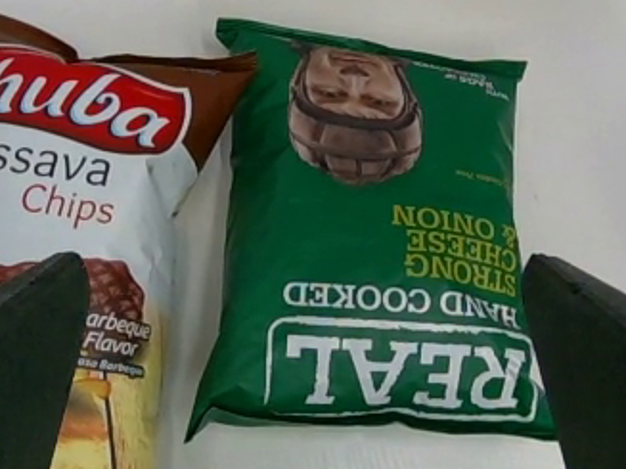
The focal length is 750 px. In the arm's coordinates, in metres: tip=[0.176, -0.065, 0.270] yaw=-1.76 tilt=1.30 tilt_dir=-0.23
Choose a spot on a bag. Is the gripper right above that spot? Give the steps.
Bag: at (376, 307)
Spot straight below the gripper: (243, 414)
Error right in the picture ≈ 0.059 m
Error up in the picture ≈ 0.048 m
Picture right, in the arm's axes = (cos(yaw), sin(yaw)) = (cos(-1.76), sin(-1.76)) = (-0.188, -0.982)
Picture up, in the arm's axes = (-sin(yaw), cos(yaw)) = (0.982, -0.188)
Move = error right · picture right + error up · picture up = 0.059 · (-0.188, -0.982) + 0.048 · (0.982, -0.188) = (0.036, -0.067) m
New position = tip + move = (0.176, -0.065) + (0.036, -0.067) = (0.212, -0.132) m
Distance to move = √(0.036² + (-0.067)²) = 0.076 m
Lined up (within 0.02 m)? 0.076 ≥ 0.02, so no
